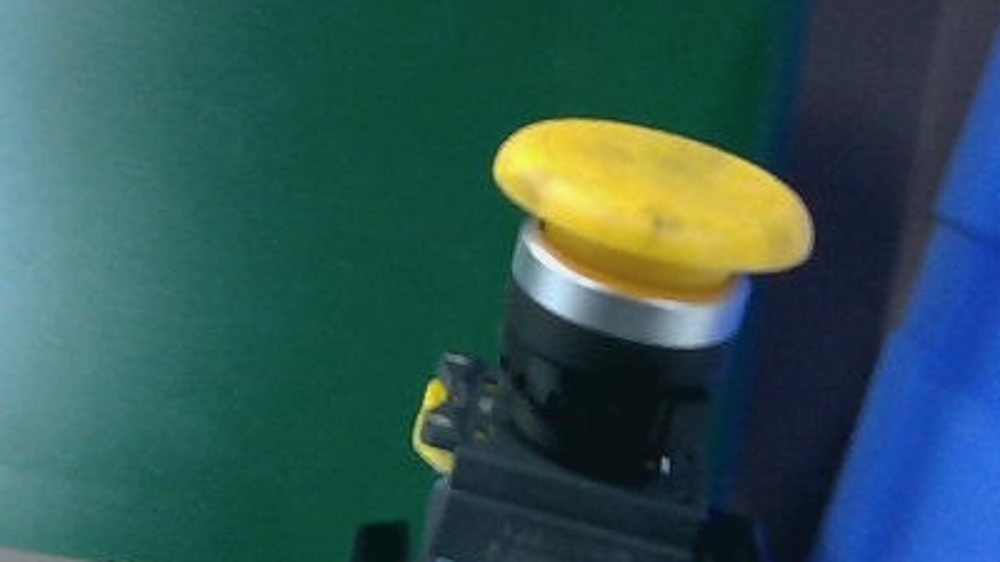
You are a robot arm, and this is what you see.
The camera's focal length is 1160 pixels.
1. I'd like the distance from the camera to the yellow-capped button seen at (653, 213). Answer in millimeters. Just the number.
142
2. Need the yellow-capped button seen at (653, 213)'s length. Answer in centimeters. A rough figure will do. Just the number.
4
